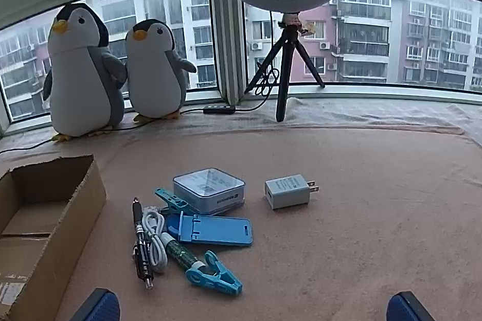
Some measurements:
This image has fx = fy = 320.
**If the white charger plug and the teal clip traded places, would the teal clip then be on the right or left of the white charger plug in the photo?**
right

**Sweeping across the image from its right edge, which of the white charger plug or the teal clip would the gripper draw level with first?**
the white charger plug

